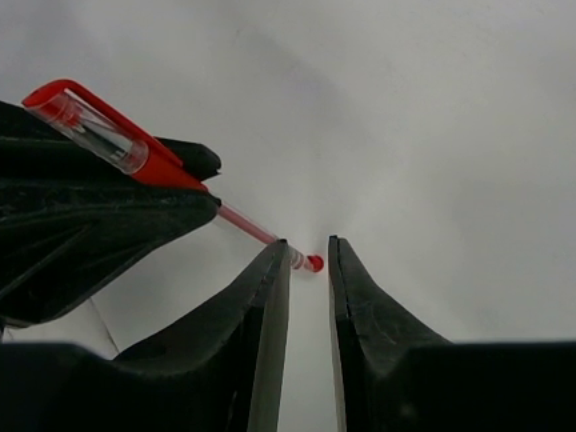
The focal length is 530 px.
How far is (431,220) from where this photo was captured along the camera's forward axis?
0.741 ft

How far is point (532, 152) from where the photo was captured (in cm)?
20.6

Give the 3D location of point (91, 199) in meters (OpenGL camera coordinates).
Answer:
(-0.058, 0.005, -0.161)

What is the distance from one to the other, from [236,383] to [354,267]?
55 mm

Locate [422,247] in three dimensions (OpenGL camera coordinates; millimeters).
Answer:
(58, -14, -226)

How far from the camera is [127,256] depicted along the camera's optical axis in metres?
0.185

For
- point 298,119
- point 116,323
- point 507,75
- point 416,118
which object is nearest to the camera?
point 507,75

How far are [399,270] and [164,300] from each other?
14.3 cm

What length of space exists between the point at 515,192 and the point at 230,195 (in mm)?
151

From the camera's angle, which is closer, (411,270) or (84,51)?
(411,270)

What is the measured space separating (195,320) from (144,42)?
0.315 m

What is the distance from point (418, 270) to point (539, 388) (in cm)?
19.9

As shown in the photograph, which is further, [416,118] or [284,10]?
[284,10]

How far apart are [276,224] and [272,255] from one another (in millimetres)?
143

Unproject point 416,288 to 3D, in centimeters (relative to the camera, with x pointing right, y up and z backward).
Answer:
(5.5, -3.1, -22.5)

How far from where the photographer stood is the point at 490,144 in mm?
216

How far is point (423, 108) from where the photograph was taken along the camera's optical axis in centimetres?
23.6

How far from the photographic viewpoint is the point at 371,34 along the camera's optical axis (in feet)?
0.851

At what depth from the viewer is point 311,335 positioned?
0.820ft

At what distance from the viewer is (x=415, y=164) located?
234 mm

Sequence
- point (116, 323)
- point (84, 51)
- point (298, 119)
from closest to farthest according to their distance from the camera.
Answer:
1. point (298, 119)
2. point (116, 323)
3. point (84, 51)

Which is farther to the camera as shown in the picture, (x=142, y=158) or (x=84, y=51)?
(x=84, y=51)

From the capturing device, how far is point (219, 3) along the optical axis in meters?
0.327
